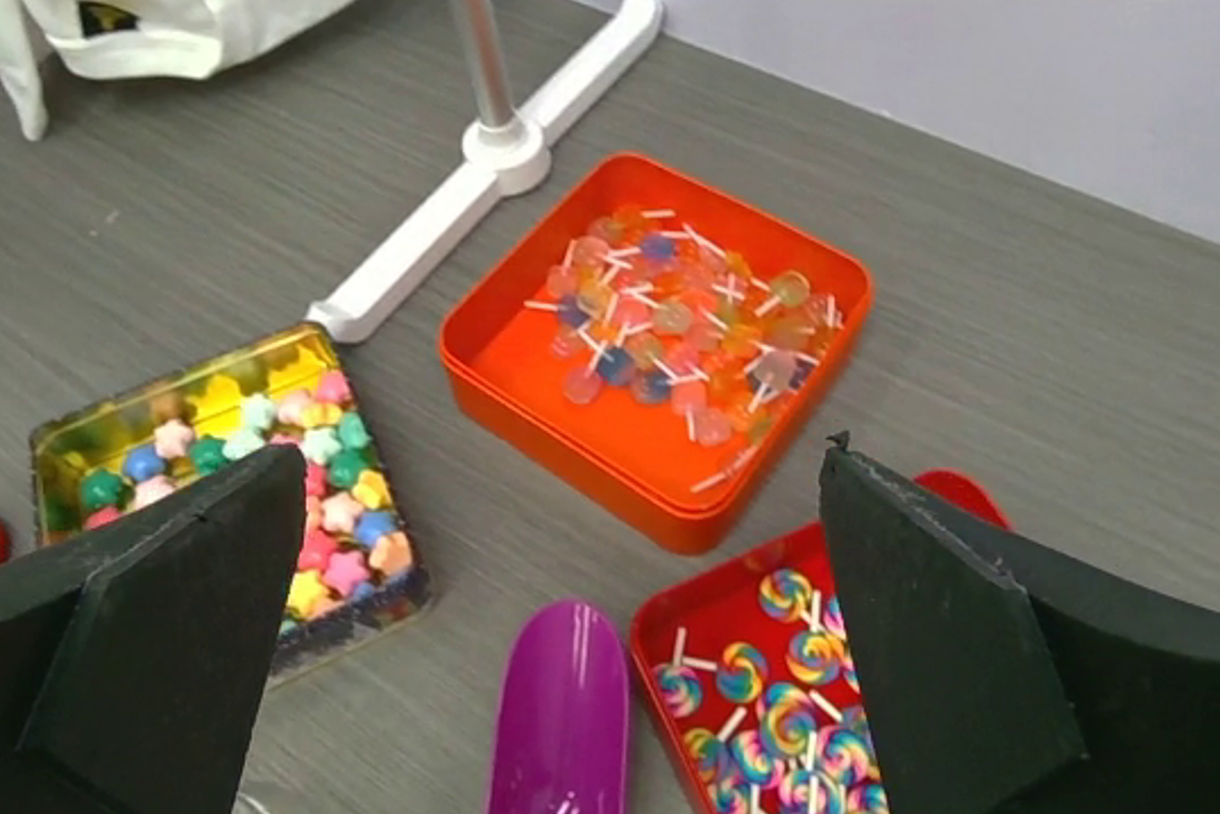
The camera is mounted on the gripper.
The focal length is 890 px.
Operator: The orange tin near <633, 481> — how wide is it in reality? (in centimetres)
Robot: 19.2 centimetres wide.
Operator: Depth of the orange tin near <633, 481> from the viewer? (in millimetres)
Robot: Somewhere near 432 millimetres.
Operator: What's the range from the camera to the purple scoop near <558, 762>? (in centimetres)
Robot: 39.4 centimetres from the camera.
